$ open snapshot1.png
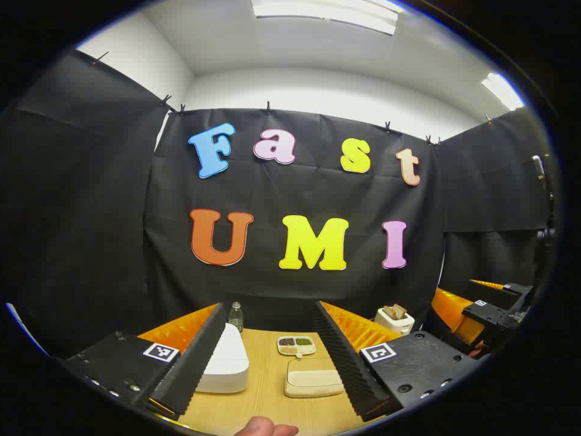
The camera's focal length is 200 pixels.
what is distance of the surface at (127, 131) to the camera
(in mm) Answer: 568 millimetres
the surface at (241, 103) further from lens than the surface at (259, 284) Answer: yep
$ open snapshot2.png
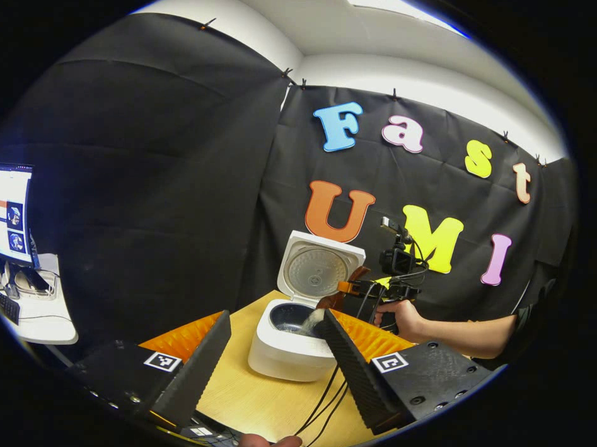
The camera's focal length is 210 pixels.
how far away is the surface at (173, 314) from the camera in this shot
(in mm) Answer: 656 millimetres
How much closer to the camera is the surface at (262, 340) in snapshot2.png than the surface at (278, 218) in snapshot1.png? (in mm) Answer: 591 millimetres
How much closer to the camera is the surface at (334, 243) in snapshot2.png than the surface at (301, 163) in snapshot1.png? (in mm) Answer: 399 millimetres
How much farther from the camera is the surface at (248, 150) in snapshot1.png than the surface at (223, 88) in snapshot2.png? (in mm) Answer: 299 millimetres
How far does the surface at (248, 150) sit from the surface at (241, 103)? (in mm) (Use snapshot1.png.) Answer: 411 millimetres
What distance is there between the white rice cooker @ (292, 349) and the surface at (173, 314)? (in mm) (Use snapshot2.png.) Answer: 671 millimetres
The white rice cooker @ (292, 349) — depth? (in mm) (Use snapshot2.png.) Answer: 285 millimetres
